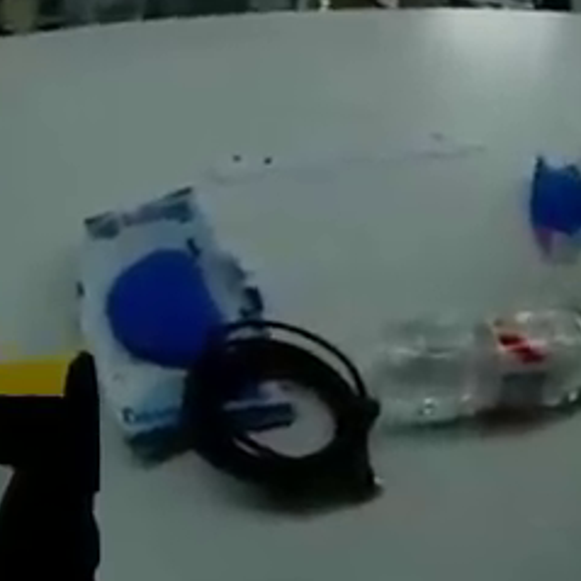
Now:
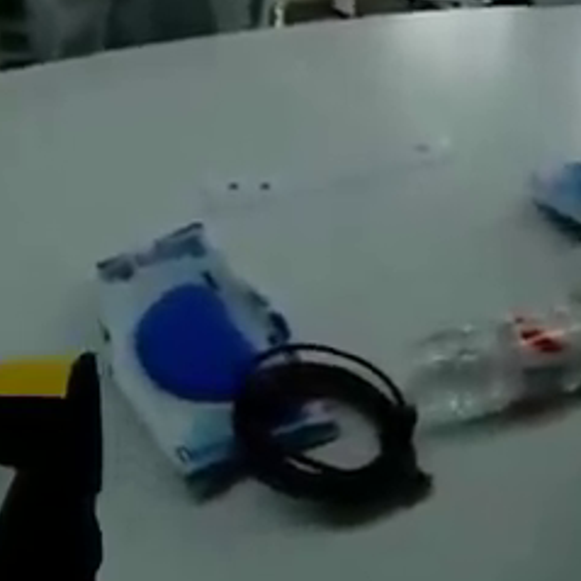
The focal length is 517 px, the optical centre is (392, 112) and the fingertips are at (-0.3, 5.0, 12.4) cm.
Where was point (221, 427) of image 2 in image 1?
[173, 394]
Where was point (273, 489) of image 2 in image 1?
[213, 466]
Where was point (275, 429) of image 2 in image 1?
[228, 403]
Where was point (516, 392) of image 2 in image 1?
[490, 399]
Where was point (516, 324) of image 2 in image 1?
[495, 327]
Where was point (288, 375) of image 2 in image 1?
[251, 350]
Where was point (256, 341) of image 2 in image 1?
[228, 312]
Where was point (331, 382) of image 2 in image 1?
[294, 364]
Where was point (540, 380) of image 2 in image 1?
[520, 389]
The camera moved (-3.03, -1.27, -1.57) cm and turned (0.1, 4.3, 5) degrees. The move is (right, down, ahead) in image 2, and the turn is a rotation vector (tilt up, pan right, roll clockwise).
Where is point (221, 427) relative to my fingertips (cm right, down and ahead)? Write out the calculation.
In image 1: (173, 394)
Lens distortion: large, but it has little effect on this depth
Corrected for the turn = (173, 394) rotated by (-0.1, -4.3, -5) degrees = (152, 425)
Shift in x = 152 - 221 = -69 px
Pixels from centre = 152 - 392 = -240 px
Depth = (focal length * move right - pixels from centre * move ahead) / shift = (517 * (-3.03) - (-240) * (-1.57)) / (-69) = (-1566.51 - 376.8) / (-69) = -1943.31 / (-69) = 28.2 cm
Right of the camera ~ -11.3 cm
Down from the camera ~ 20.8 cm
Offset = (right, down, depth) - fingertips = (-11.3, 20.8, 28.2) - (-0.3, 5.0, 12.4) = (-11.0, 15.8, 15.8) cm
Would the fingertips close on that exact spot? no
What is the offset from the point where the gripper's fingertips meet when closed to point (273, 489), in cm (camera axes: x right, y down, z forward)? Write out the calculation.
In image 1: (213, 466)
Lens distortion: too large to triangulate
Depth ~ 24.1 cm
Right of the camera ~ -7.1 cm
Down from the camera ~ 22.5 cm
Offset = (right, down, depth) - fingertips = (-7.1, 22.5, 24.1) - (-0.3, 5.0, 12.4) = (-6.8, 17.5, 11.7) cm
Would the fingertips close on that exact spot? no
